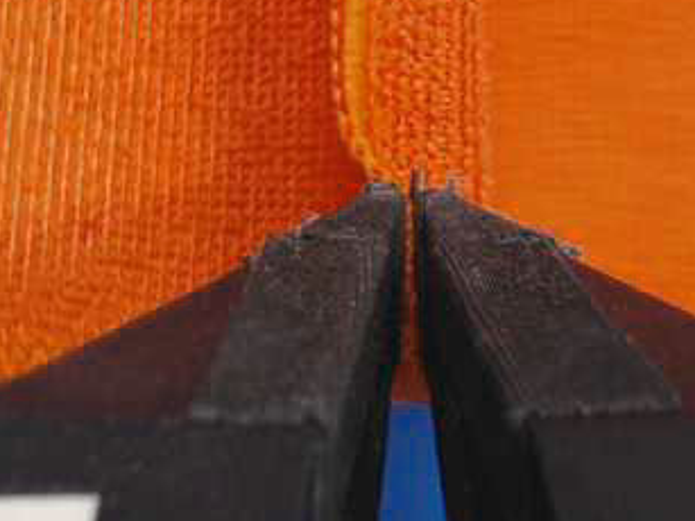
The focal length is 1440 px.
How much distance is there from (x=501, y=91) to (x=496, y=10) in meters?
0.012

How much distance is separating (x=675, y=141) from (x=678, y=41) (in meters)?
0.014

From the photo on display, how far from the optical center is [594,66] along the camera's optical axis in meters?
0.200

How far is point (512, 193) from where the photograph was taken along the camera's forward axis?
0.198m

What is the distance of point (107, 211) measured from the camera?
0.623 feet

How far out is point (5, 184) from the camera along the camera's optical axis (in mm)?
189

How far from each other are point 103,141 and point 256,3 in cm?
2.8

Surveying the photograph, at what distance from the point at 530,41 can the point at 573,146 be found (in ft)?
0.052

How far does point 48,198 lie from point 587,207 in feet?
0.239

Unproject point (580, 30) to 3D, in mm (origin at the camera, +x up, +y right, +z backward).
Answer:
(32, 33, -200)

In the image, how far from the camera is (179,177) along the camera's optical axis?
0.626ft

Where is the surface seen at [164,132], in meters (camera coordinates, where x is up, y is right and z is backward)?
(0.017, -0.024, -0.192)

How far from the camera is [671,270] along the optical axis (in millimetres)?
197

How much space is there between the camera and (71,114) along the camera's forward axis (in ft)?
0.629

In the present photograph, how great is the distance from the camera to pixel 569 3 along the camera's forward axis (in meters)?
0.200

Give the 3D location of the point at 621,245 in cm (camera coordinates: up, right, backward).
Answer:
(0.2, 3.7, -19.7)

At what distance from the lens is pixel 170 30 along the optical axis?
0.636 feet
